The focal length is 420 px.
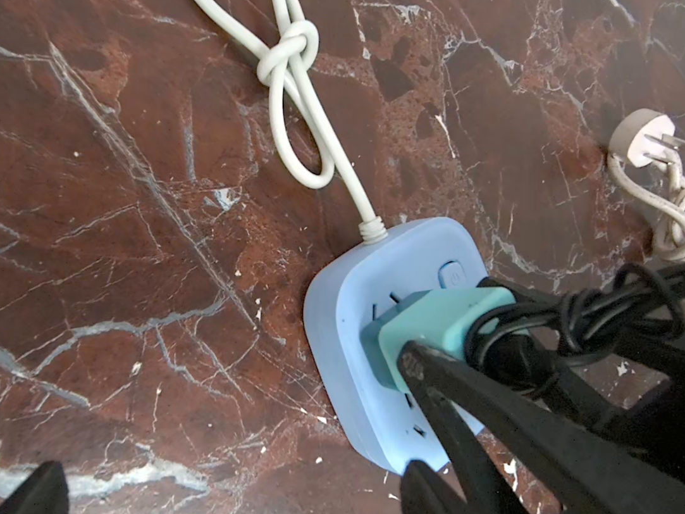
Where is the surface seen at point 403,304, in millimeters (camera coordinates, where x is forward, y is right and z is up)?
(195, 23, -19)

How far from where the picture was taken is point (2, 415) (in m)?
0.126

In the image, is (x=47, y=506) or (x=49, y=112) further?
(x=49, y=112)

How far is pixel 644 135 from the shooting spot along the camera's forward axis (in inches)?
14.32

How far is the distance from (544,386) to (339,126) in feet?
0.471

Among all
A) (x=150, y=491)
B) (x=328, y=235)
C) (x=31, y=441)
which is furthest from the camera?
(x=328, y=235)

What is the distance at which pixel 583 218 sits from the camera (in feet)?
1.206

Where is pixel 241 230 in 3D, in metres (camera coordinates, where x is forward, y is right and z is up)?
(0.191, -0.047, 0.011)

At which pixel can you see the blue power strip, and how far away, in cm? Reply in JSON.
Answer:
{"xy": [338, 314], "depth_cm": 18.8}

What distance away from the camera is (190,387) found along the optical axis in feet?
0.559

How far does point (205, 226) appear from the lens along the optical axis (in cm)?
17.9

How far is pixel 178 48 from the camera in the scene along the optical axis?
6.98 inches

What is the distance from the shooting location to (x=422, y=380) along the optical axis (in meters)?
0.161

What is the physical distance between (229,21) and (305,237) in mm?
102

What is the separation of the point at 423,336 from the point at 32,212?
5.95 inches

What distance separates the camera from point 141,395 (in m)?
0.158

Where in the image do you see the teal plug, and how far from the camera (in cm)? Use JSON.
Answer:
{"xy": [429, 314], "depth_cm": 17.4}

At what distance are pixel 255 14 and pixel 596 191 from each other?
296 mm

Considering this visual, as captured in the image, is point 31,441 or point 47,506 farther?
point 31,441
